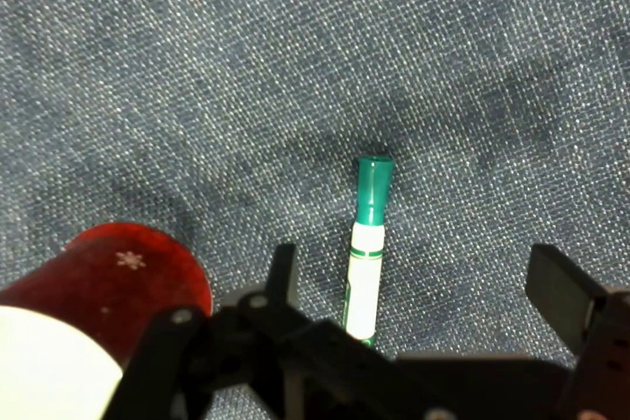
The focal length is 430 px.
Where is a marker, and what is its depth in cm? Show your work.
Pixel: (375, 165)
Opposite edges: (350, 248), (382, 252)
Size in pixels = √((382 - 350)² + (252 - 248)²) = 32 px
Physical size ≈ 1.6 cm
Distance = focal length · physical size / size in pixels = 430 · 1.6 / 32 = 21.5 cm
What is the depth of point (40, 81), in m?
0.21
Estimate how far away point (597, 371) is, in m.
0.08
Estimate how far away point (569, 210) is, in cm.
22.8
